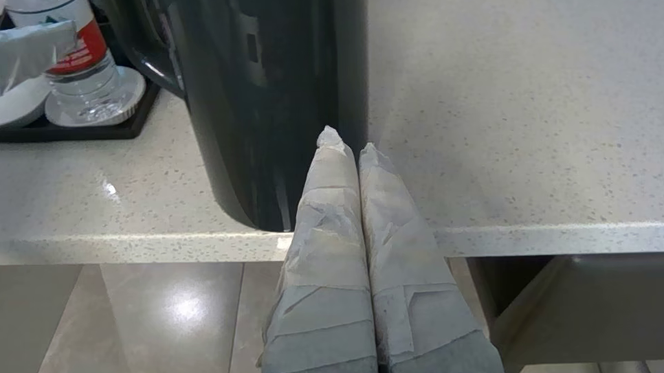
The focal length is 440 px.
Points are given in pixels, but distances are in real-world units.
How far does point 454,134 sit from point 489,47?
5.56 inches

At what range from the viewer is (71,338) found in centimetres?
117.4

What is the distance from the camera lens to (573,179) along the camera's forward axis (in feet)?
1.149

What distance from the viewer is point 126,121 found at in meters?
0.382

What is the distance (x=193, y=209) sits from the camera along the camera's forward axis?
33.1 centimetres

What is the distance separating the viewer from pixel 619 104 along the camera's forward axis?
40.4 centimetres

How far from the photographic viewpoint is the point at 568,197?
0.340 m

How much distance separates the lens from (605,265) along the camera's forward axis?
0.362 m

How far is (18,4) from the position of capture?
34.6 centimetres

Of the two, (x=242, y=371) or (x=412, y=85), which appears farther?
(x=242, y=371)

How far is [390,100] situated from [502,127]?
0.100 metres

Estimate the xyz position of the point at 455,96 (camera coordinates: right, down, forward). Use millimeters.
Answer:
(114, -83, 414)

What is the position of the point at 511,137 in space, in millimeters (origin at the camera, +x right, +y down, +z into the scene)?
(152, -42, 379)

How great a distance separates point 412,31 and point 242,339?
37.34 inches

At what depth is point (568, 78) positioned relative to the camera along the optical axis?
42.7 centimetres

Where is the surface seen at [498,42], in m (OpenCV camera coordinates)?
(0.173, -0.149, 0.467)

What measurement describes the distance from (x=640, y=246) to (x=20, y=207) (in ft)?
1.571

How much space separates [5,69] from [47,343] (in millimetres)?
1212

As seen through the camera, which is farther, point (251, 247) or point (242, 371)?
point (242, 371)

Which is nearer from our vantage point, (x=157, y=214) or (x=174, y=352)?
(x=157, y=214)

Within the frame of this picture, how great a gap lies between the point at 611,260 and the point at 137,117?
41.4 cm
